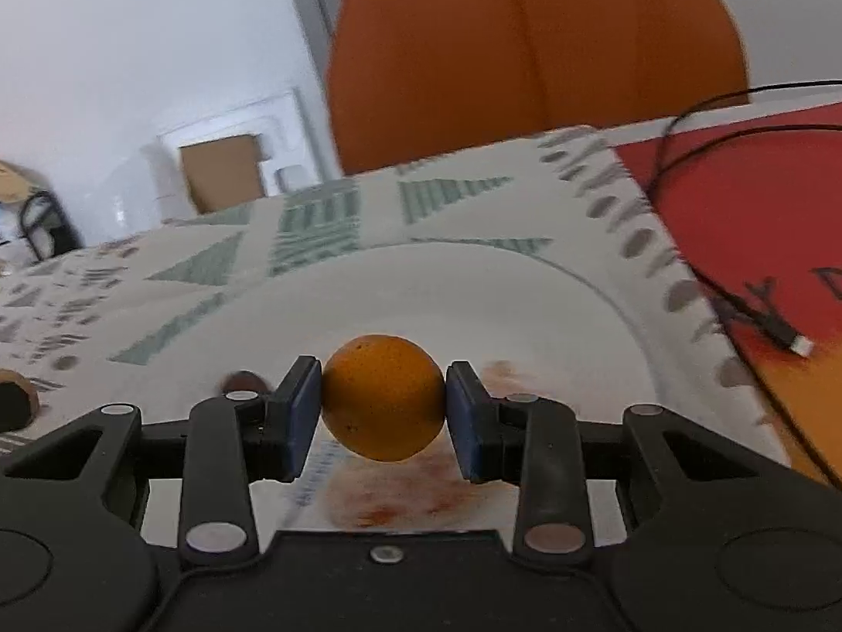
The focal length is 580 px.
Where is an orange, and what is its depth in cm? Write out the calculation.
Pixel: (380, 384)
Edge pixels: (383, 335), (383, 461)
Size in pixels = 461 − 335 = 126 px
Real size ≈ 3.0 cm
Distance from the camera = focal length × real size ÷ size in pixels = 580 × 3.0 ÷ 126 = 13.8 cm
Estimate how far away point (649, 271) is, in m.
0.237
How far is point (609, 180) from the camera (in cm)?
31.5
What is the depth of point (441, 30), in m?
0.619
